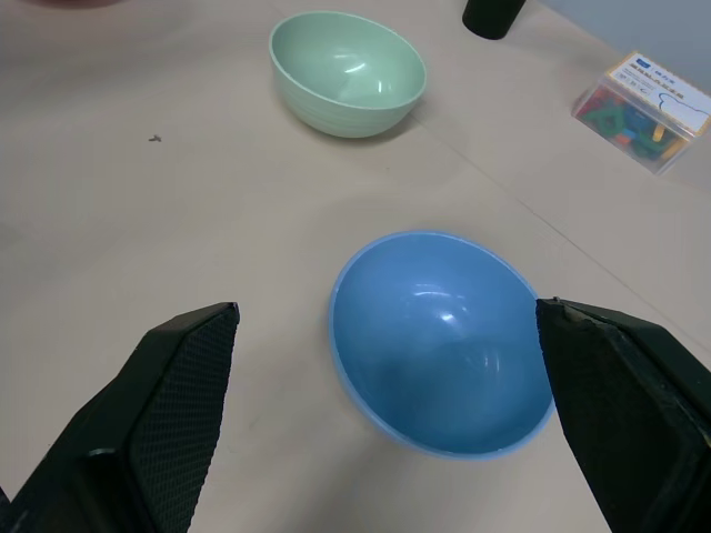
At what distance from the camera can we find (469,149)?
408 millimetres

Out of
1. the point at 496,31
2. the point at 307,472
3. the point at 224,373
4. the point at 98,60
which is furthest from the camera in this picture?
the point at 496,31

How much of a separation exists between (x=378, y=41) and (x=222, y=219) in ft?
0.717

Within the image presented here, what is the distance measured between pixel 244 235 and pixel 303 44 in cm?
18.6

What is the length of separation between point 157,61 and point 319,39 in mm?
145

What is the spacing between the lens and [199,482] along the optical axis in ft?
0.257

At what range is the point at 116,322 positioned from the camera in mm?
254

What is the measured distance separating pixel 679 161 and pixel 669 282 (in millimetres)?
180

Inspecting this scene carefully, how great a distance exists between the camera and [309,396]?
0.249m

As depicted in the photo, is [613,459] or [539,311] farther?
[539,311]

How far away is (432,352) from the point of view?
0.886ft

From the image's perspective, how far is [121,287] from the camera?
266 mm

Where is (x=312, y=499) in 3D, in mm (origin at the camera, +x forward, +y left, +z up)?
(222, 19, -119)

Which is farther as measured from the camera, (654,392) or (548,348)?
(548,348)

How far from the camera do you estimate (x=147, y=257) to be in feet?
0.918

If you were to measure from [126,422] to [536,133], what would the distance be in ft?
1.557

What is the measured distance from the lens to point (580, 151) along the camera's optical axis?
1.476 ft

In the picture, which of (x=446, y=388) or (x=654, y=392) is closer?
(x=654, y=392)

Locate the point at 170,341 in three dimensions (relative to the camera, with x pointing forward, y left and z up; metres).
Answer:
(0.075, 0.031, -0.013)

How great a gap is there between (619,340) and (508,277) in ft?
0.647

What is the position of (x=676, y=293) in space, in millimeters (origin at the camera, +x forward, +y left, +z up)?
(363, -273, -23)

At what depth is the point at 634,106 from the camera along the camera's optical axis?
439mm

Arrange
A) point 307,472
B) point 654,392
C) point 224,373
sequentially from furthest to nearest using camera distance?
point 307,472 > point 224,373 > point 654,392
